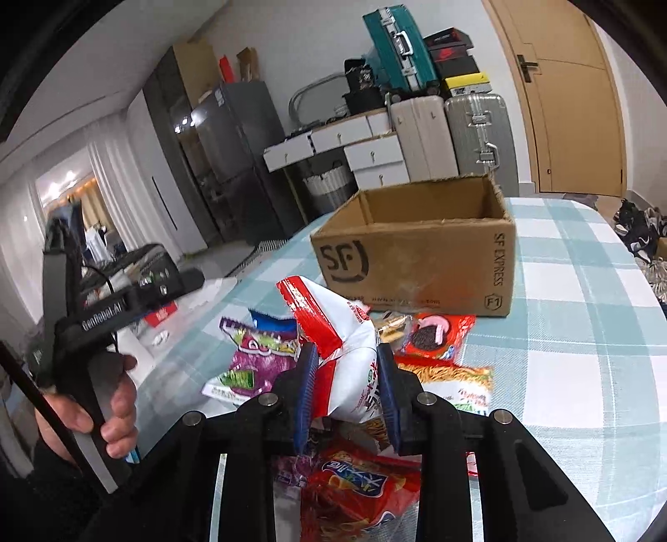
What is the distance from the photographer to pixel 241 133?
1564mm

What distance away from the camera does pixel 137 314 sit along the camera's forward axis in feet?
0.457

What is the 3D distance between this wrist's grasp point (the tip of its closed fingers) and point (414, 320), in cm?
11.1

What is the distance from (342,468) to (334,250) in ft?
0.634

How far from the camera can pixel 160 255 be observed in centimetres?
144.4

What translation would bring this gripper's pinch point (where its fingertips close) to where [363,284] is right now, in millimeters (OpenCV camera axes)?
(17, -41, 137)

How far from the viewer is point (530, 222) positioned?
340mm

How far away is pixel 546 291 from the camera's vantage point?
0.722 feet

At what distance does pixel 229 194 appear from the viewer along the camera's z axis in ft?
6.671

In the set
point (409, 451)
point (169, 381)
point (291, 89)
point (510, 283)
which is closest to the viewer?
point (409, 451)

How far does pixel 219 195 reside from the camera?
215.4cm

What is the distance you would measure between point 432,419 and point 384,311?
216mm

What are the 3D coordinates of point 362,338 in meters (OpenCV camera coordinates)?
(0.008, 0.022, 0.115)

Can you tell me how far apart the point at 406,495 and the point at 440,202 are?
1.075ft

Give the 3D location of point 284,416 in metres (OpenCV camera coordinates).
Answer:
(-0.018, 0.038, 0.069)

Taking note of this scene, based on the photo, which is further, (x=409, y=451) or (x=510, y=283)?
(x=510, y=283)

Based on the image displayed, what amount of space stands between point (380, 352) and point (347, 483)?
0.258 ft

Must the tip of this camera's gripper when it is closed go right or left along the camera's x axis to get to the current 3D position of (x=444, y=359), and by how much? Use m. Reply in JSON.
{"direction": "right", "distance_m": 0.073}

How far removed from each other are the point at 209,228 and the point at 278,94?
64.37 inches

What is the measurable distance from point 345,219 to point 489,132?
4.166 feet

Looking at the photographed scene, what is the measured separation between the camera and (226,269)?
2.016m

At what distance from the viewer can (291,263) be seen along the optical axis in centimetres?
50.0

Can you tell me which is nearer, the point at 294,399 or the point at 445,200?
the point at 294,399

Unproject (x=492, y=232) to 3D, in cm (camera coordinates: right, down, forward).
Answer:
(11.3, -4.4, 17.2)

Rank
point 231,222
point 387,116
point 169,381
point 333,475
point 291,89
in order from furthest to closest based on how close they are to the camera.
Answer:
point 231,222 > point 291,89 > point 387,116 > point 169,381 > point 333,475

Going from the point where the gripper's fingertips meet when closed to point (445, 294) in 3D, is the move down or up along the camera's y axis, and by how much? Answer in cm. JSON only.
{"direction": "up", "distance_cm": 3.2}

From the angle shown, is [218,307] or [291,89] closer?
[218,307]
